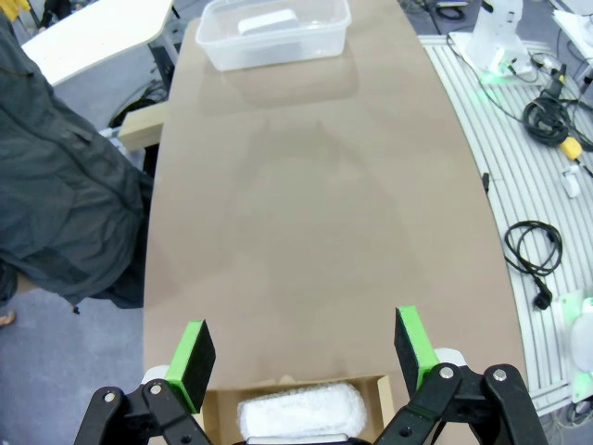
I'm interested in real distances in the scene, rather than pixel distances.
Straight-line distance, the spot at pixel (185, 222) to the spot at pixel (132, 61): 235.0 cm.
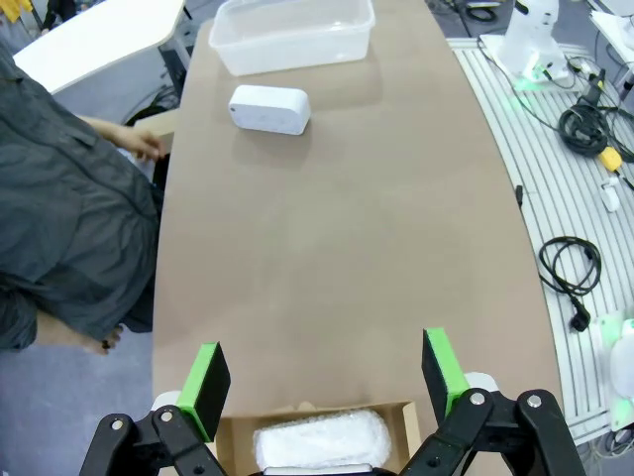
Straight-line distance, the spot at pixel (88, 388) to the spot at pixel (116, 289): 123.6 cm.
